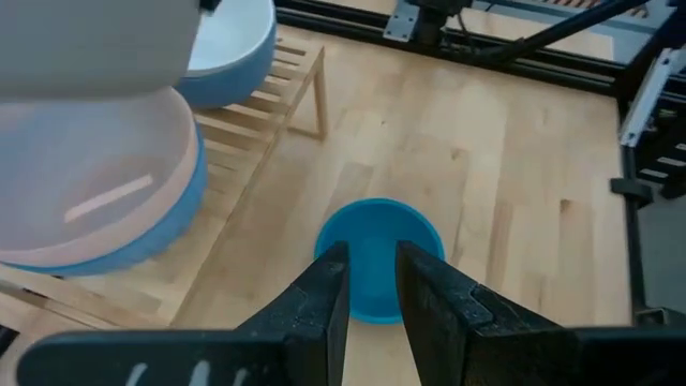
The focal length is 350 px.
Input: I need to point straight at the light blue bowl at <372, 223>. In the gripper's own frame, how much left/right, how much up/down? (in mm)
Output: 24mm right / 136mm down
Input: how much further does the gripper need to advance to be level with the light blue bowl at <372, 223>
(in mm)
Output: 325mm
